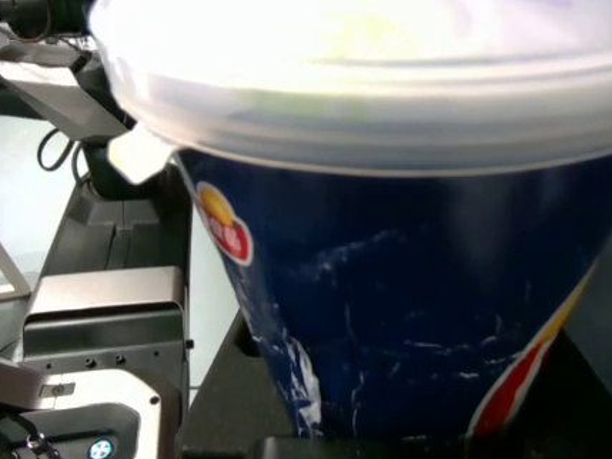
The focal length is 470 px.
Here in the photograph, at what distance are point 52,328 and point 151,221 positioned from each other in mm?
160

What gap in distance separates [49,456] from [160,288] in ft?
0.552

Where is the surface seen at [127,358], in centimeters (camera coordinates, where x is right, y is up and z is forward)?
(-16.7, -12.2, 45.3)

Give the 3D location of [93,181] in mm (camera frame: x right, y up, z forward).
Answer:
(-254, 57, 582)

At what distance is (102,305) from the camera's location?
465mm

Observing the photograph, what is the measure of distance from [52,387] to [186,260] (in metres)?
0.174

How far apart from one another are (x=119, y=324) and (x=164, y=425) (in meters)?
0.115

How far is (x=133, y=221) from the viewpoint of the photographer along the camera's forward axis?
1.852ft

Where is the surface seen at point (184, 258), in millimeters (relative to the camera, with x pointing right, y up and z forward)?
(-133, -33, 529)

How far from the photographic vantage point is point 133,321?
465 mm

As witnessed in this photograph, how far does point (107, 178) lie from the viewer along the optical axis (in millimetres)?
566

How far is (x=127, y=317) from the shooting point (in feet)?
1.530

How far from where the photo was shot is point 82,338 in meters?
0.458

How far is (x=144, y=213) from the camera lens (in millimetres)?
574

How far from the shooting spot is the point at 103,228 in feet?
1.827

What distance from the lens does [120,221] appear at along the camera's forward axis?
0.564 m

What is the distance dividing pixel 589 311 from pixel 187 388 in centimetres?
35.0
